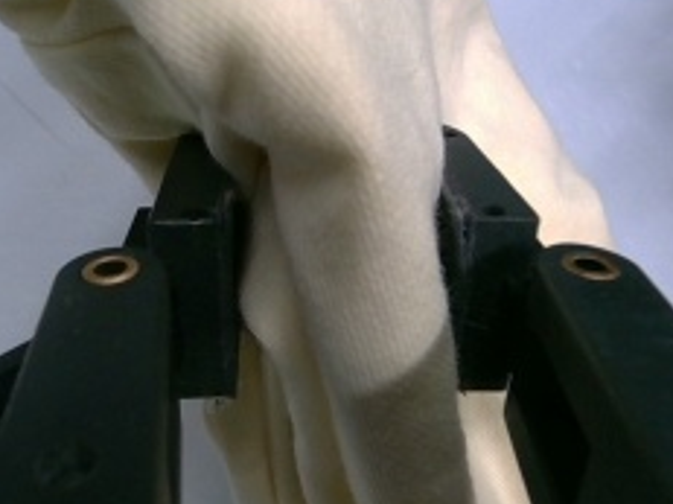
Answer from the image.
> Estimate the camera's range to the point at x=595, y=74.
~27.9 cm.
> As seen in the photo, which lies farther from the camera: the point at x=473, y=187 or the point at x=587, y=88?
The point at x=587, y=88.
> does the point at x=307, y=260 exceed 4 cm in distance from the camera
Yes.
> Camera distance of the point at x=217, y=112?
~7.8 cm.
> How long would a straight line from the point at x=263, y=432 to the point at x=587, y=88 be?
~22.9 cm.
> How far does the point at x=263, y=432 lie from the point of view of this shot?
~10.3 cm.
